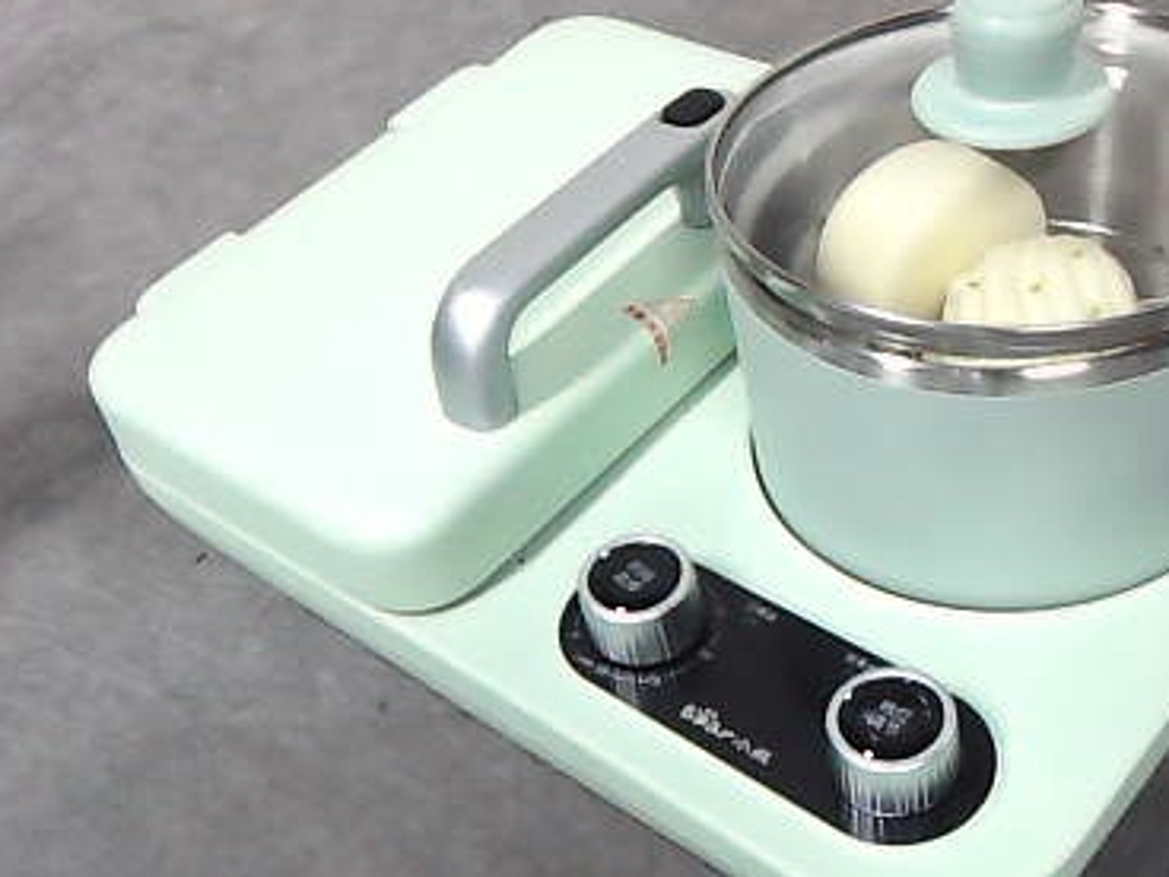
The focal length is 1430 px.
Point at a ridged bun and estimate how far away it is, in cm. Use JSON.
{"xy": [1046, 284], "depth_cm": 37.0}
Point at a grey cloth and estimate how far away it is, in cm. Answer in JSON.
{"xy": [239, 846], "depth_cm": 44.3}
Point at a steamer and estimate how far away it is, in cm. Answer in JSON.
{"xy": [1014, 430], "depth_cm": 33.9}
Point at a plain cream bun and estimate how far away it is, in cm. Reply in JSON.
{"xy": [925, 217], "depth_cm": 39.0}
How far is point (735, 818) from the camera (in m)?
0.36
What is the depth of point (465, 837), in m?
0.43
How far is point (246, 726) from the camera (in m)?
0.47
